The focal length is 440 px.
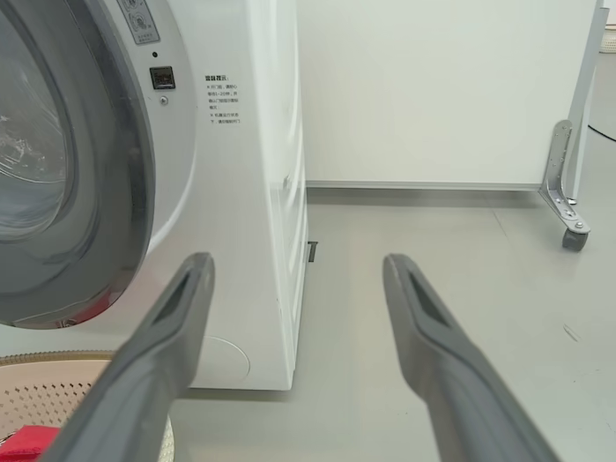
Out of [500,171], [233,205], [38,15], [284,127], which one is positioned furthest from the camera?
[500,171]

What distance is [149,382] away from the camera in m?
0.07

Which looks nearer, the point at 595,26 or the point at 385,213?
the point at 595,26

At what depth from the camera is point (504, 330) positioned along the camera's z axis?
29.31 inches

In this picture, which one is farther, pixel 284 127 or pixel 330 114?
pixel 330 114

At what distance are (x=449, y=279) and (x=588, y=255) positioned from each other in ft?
1.01

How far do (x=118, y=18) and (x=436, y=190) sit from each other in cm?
95.4

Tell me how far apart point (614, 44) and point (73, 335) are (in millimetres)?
3108

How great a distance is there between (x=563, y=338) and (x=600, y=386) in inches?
3.81

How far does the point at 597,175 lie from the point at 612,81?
1.08 metres

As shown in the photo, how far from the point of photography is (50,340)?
56.8cm

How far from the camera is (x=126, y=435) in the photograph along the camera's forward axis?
6.0 centimetres

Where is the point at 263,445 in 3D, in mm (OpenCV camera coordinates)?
(-59, 282, 565)

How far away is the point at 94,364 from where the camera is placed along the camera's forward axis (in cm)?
52.3

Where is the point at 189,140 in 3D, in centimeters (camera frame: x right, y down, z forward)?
(-11.7, -8.9, 42.0)

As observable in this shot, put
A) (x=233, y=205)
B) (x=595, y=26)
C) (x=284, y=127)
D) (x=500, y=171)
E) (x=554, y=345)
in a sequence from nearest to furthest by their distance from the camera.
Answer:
1. (x=233, y=205)
2. (x=284, y=127)
3. (x=554, y=345)
4. (x=595, y=26)
5. (x=500, y=171)

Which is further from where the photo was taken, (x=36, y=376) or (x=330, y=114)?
(x=330, y=114)

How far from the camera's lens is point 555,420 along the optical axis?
59.9cm

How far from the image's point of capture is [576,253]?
0.93 metres

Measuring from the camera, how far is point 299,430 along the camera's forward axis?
58.6cm

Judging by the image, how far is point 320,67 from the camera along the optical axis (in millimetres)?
925

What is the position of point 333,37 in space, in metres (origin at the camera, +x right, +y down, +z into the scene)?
(0.052, -0.397, 0.887)

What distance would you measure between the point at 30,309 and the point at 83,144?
0.753ft
